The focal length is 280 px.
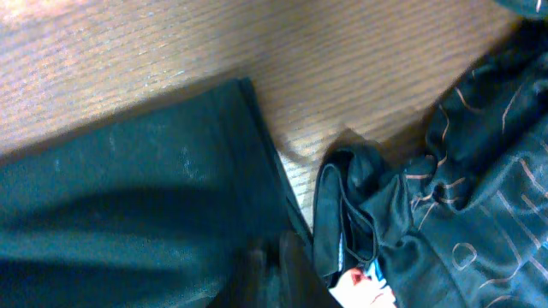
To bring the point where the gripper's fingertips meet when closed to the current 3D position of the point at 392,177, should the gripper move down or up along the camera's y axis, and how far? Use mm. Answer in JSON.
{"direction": "up", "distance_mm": 22}

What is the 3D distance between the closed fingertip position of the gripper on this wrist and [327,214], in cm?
7.3

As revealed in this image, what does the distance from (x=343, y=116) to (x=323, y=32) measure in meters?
0.05

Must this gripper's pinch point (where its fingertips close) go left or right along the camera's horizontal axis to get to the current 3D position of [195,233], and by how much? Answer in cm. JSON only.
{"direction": "left", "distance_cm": 4.7}

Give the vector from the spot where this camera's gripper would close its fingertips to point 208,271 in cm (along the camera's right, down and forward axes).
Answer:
(-4.0, 4.1, 8.1)

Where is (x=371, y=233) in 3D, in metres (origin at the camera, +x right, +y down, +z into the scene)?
(0.056, 0.045, 0.155)

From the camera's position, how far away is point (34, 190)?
0.17 meters

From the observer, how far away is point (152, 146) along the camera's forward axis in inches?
6.45

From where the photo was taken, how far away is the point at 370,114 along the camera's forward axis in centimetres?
16.3

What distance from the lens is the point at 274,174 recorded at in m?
0.17

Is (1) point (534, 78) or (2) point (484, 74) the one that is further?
(2) point (484, 74)

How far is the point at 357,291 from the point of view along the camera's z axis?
0.17 metres

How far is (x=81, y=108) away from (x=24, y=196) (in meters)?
0.07

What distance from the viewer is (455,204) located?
13.9 centimetres

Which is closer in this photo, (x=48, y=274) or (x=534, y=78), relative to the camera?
(x=534, y=78)

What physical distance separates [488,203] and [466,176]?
2.8cm

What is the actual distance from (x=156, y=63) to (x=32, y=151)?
0.309 feet

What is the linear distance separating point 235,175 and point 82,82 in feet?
0.34

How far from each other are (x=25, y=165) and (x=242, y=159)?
5.24 inches

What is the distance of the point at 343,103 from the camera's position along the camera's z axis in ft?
0.53

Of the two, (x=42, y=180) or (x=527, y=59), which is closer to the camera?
(x=527, y=59)

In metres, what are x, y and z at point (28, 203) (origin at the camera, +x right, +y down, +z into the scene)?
(-0.149, 0.031, 0.169)

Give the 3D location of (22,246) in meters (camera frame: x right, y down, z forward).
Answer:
(-0.155, 0.059, 0.171)

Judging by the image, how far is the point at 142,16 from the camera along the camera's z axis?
152 millimetres

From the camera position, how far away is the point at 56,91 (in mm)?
160
